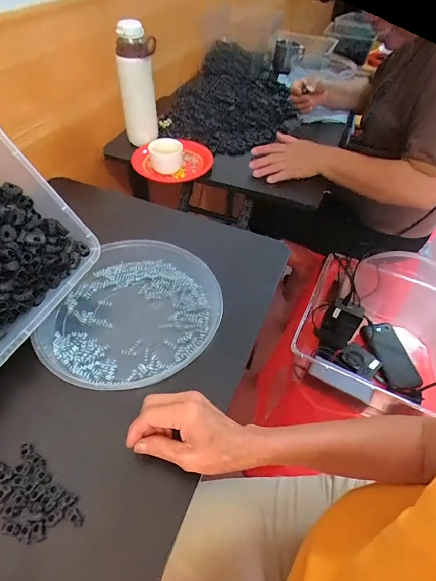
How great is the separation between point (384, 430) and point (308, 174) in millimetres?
529

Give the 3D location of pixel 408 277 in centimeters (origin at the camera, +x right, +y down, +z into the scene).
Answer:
(42.4, -2.9, 75.1)

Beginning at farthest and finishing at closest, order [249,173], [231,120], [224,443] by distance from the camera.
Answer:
[231,120] → [249,173] → [224,443]

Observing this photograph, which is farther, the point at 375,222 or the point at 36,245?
the point at 375,222

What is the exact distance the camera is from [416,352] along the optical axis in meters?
0.815

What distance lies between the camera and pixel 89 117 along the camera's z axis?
0.738m

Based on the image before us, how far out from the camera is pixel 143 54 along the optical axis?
2.103 ft

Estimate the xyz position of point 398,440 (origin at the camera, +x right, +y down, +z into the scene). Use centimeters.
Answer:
(19.1, 15.9, 35.6)

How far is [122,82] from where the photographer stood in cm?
67.4

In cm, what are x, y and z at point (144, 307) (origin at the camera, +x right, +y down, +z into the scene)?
(-10.3, 2.3, 47.5)

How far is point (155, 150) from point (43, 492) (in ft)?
1.971

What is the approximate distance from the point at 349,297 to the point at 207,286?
41.3 centimetres

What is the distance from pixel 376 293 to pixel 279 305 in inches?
23.13

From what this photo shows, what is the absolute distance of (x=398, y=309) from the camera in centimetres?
82.0

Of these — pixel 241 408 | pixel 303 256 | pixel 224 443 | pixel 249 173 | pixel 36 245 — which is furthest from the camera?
pixel 303 256

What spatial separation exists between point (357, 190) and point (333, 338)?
325mm

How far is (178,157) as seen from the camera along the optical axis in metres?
0.688

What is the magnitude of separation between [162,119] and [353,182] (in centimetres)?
48.5

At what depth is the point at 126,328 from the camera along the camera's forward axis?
0.451 m

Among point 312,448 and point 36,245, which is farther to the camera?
point 36,245

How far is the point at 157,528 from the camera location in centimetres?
46.0

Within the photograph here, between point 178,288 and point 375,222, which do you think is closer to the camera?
point 178,288

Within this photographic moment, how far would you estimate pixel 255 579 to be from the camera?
425mm
